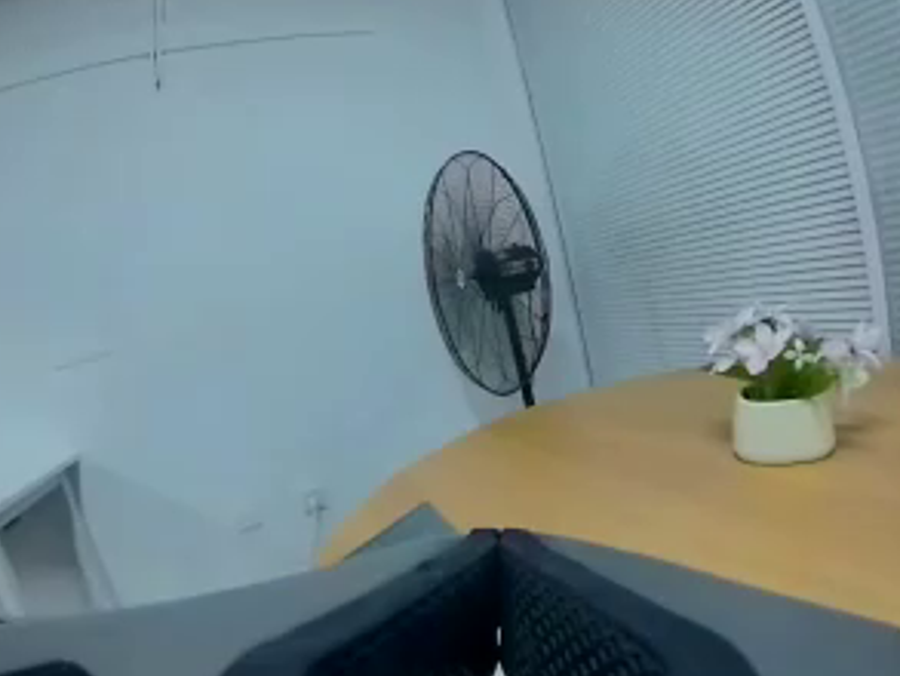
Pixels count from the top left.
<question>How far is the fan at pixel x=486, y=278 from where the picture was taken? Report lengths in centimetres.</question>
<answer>The depth is 145.4 centimetres.</answer>
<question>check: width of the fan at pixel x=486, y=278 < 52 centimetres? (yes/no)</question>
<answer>yes</answer>
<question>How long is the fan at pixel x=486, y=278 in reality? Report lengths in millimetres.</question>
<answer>Maybe 806 millimetres.</answer>
